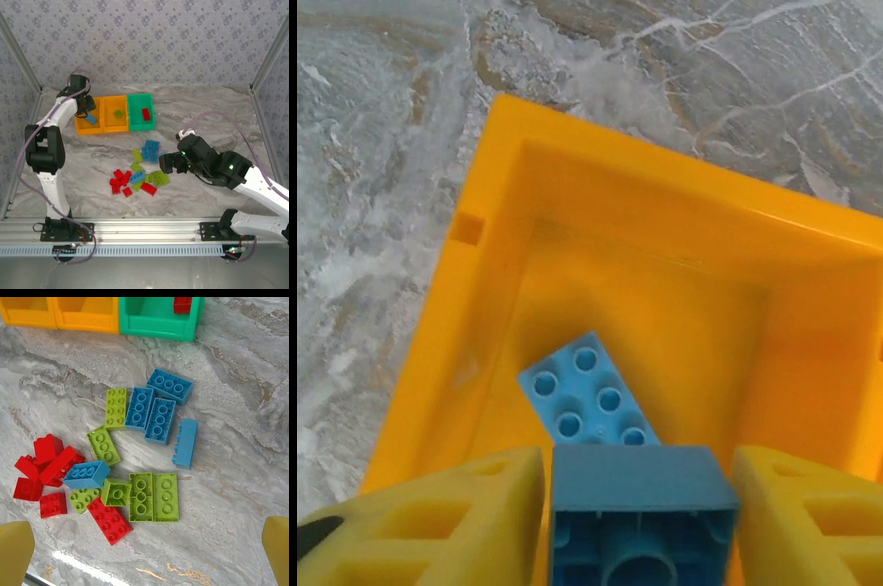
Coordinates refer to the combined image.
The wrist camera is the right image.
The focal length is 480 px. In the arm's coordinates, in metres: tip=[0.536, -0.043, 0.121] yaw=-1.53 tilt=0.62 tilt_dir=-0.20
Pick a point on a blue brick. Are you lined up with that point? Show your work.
Blue brick: pixel (642, 519)
Spot straight below the gripper: (636, 474)
Error right in the image ≈ 0.000 m
Error up in the image ≈ -0.006 m
Image right, in the arm's axes = (cos(yaw), sin(yaw)) = (cos(-1.53), sin(-1.53)) = (0.041, -0.999)
Image up, in the arm's axes = (-sin(yaw), cos(yaw)) = (0.999, 0.041)
Move = error right * image right + error up * image up = 0.000 * (0.041, -0.999) + (-0.006) * (0.999, 0.041) = (-0.006, 0.000) m
Goal = tip + move = (0.536, -0.043) + (-0.006, 0.000) = (0.530, -0.043) m
Length of the move = sqrt((-0.006)^2 + 0.000^2) = 0.006 m
Lined up (within 0.02 m)? 0.006 < 0.02, so yes
